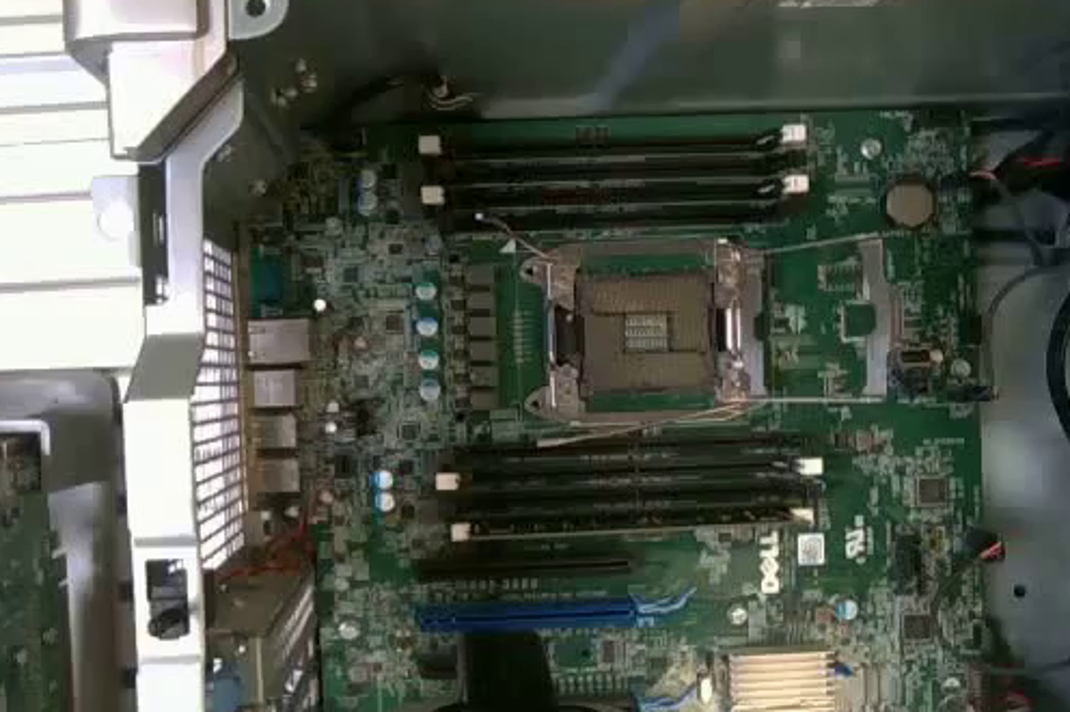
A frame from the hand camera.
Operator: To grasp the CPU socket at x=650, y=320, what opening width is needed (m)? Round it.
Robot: Close to 0.08 metres.
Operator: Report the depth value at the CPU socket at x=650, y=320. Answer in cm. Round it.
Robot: Estimated at 35 centimetres.
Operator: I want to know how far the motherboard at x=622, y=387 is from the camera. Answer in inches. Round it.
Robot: 14 inches, roughly.
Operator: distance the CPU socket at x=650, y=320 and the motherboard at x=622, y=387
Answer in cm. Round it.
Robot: About 3 centimetres.
